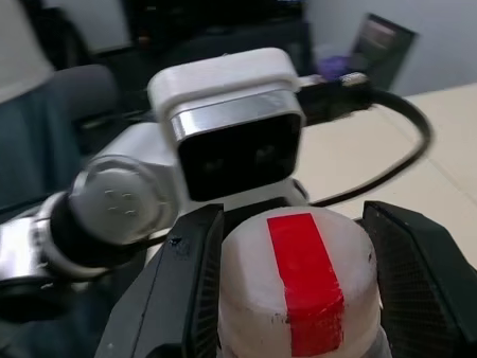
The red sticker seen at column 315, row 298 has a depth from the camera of 8 cm.
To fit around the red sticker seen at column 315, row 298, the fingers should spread 1 cm.
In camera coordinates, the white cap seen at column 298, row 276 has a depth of 8 cm.
